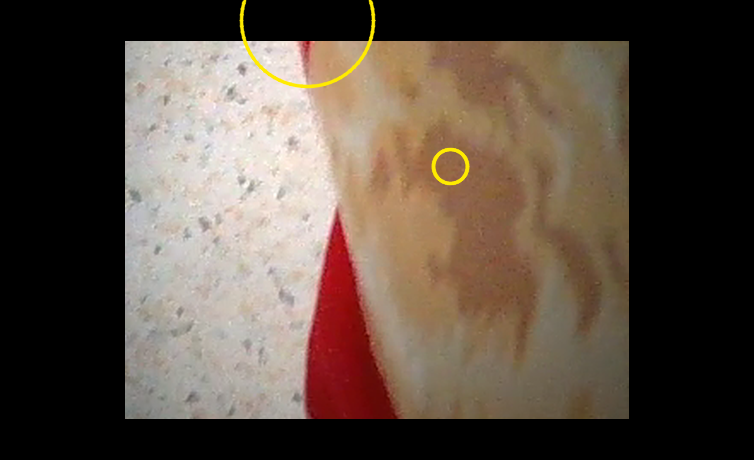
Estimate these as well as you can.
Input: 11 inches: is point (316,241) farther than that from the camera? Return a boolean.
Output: false
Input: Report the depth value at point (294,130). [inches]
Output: 5.3
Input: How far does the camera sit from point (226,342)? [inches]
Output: 5.8
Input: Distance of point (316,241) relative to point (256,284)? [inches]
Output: 0.7
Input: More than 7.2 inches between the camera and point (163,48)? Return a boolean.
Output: false
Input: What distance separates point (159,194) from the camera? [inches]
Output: 5.8
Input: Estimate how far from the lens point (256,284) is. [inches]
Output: 5.6
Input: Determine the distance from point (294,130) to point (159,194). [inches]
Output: 1.3
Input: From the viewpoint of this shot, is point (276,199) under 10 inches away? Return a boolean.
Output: true
